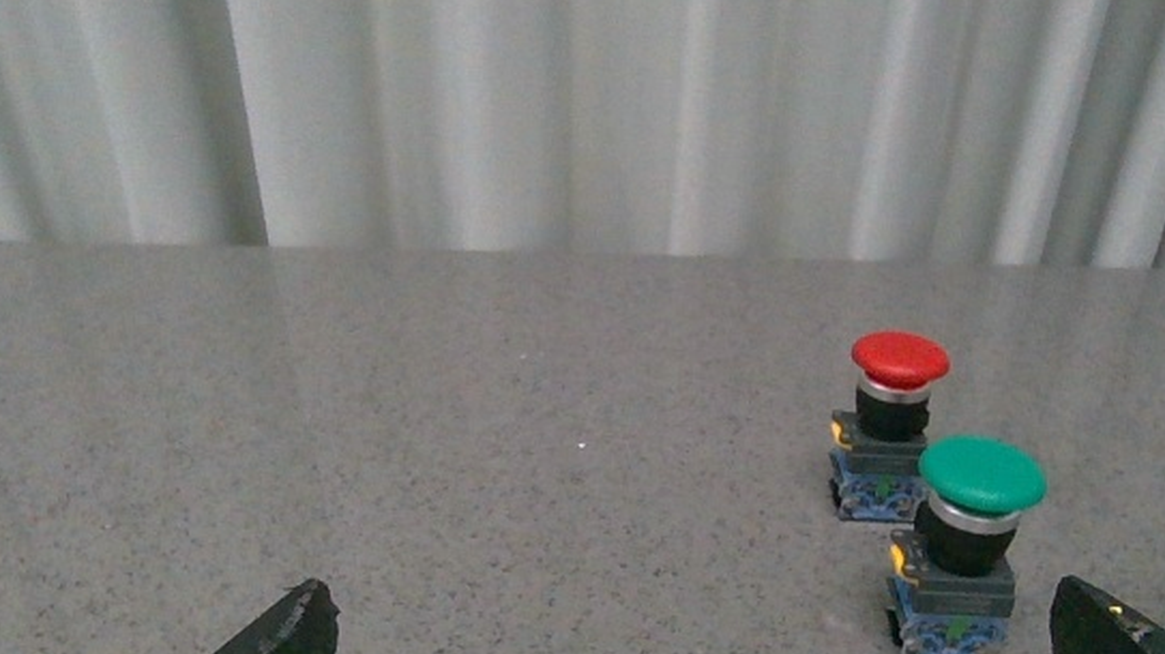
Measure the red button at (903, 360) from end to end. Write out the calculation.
True span ≈ 3.6 cm
Edges: (854, 360), (949, 360)
Apparent span = 949 − 854 = 95 px
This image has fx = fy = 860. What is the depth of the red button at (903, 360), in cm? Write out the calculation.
Depth = focal length × true span / apparent span = 860 × 3.6 / 95 = 32.6 cm
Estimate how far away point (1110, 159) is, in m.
0.65
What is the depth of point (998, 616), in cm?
27.5
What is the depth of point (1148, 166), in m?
0.63
